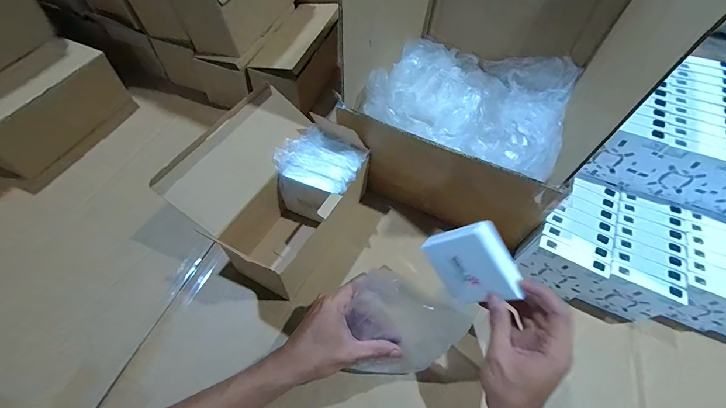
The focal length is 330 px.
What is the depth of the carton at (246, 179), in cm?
45.8
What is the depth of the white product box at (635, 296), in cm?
43.7
